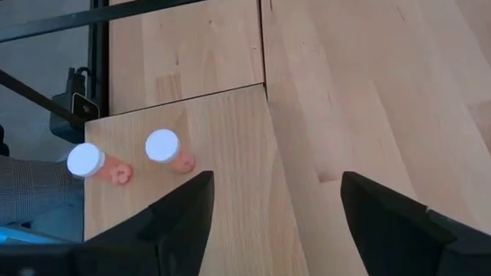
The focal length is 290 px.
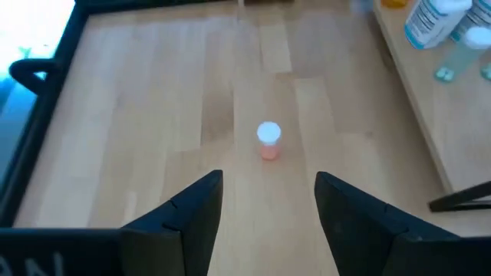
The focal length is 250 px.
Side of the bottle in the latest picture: right.
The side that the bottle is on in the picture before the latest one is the left.
